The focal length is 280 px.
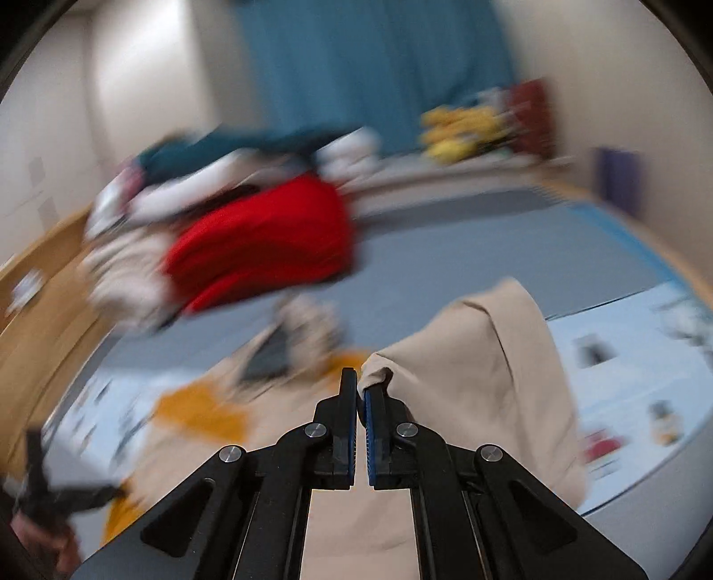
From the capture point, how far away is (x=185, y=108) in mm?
817

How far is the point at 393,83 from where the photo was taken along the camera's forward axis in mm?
1189

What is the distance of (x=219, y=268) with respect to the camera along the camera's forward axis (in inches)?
25.75

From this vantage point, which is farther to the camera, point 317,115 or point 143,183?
point 317,115

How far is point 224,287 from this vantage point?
0.680 metres

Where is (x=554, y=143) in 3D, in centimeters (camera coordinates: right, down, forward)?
(81.9, -65.3, 77.5)

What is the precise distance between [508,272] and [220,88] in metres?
1.412

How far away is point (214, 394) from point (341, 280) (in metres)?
0.400

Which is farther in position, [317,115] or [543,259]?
[317,115]

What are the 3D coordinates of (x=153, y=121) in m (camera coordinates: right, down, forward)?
(-0.968, -0.858, 0.817)

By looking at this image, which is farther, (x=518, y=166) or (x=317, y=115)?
(x=317, y=115)

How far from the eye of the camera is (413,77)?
45.44 inches

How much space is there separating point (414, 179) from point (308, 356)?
0.822 meters

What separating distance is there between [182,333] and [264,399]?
0.452 m

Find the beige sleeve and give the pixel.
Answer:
[481, 357]

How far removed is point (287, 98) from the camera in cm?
124.1

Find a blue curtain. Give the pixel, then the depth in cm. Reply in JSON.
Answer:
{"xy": [366, 67], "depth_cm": 112.6}

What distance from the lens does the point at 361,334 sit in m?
0.495

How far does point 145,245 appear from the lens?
0.680m
